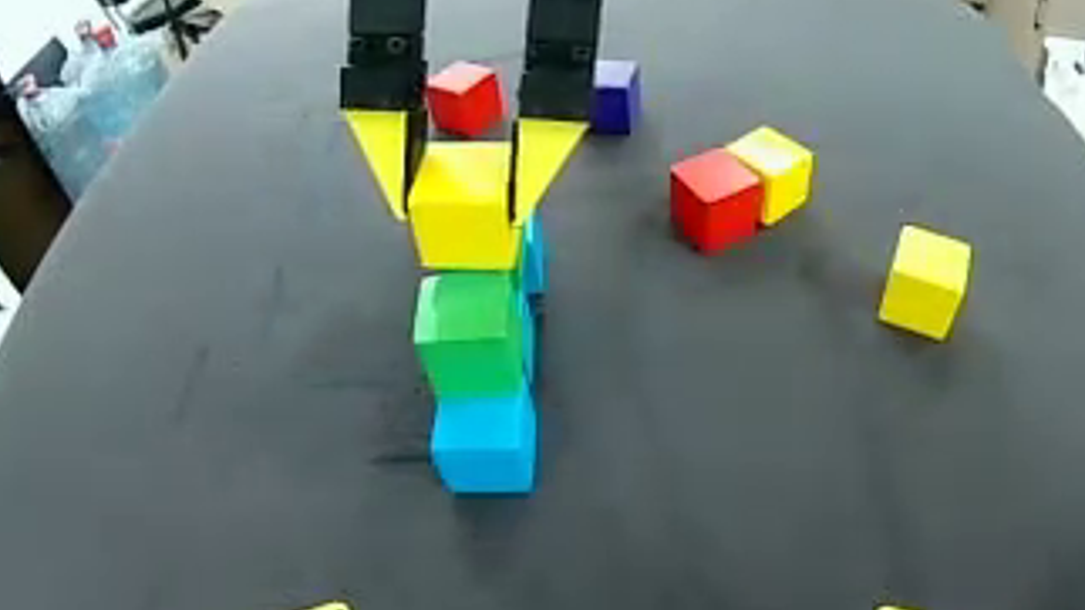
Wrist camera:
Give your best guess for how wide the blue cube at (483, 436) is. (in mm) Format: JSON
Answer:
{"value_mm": 34}
